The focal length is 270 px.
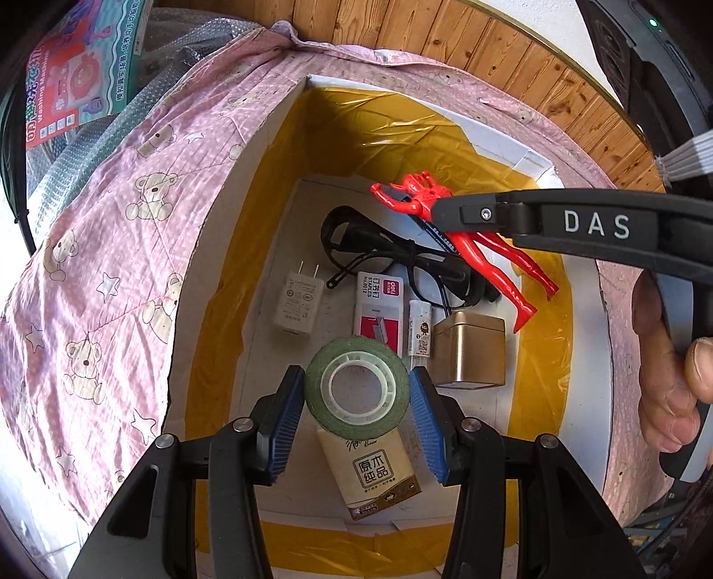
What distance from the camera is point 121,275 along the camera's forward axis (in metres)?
0.186

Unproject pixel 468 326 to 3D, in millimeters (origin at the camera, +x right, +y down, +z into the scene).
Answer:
(81, 17, 185)

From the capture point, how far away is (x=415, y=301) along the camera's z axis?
22.7 cm

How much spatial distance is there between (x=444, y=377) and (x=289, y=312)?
0.122 metres

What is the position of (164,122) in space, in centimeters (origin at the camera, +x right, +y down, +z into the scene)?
(-27.3, -25.5, 25.3)

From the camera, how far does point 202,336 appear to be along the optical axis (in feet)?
0.356

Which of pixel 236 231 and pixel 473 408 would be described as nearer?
pixel 236 231

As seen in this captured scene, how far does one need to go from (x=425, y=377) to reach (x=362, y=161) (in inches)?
7.78

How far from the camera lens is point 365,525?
0.159 m

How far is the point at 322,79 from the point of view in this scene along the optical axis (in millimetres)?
150

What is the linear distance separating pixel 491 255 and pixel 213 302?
0.268m

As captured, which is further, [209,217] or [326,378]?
[326,378]

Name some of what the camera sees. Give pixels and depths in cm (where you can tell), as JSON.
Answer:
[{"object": "green roll", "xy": [357, 392]}, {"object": "tissue pack", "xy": [372, 472], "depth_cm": 15.7}, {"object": "white charger", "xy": [297, 299], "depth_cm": 19.4}, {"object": "gold tin", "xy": [471, 352], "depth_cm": 18.0}, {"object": "box", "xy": [285, 116], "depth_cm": 14.5}]

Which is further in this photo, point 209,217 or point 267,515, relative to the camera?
point 267,515

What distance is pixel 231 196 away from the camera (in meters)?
0.112

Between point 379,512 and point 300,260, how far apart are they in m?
0.218

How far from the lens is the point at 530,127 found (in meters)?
0.421

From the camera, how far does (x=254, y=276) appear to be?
18.1cm
